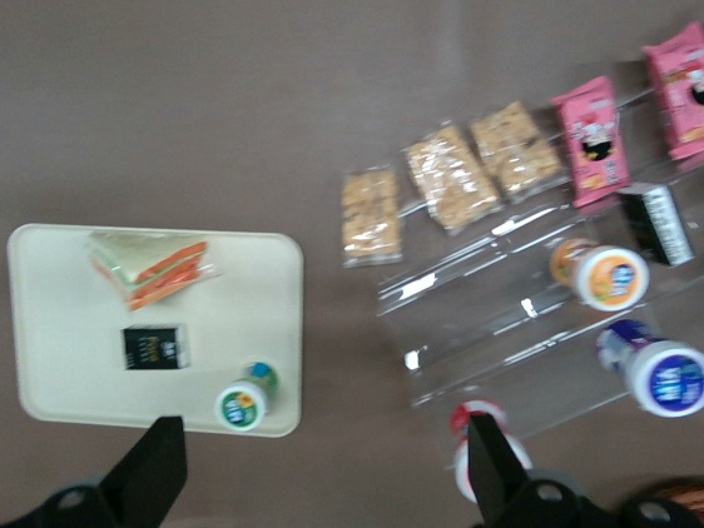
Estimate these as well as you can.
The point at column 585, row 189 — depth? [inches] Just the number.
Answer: 19.5
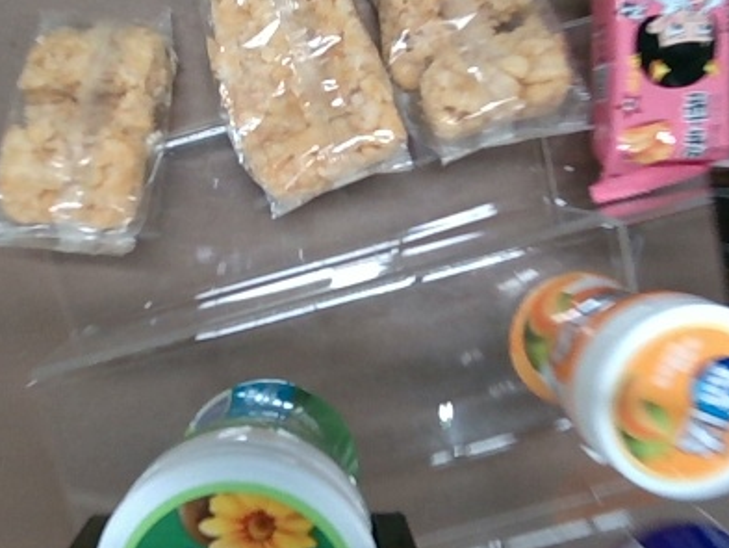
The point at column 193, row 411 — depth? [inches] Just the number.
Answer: 14.0
